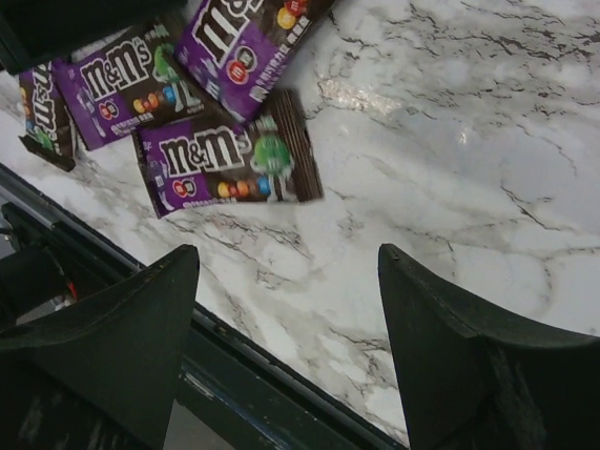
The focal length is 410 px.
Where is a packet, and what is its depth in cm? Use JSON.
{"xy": [197, 161], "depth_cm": 25.1}
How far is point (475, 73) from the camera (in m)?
0.16
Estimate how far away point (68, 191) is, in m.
0.39
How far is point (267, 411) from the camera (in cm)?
35.4
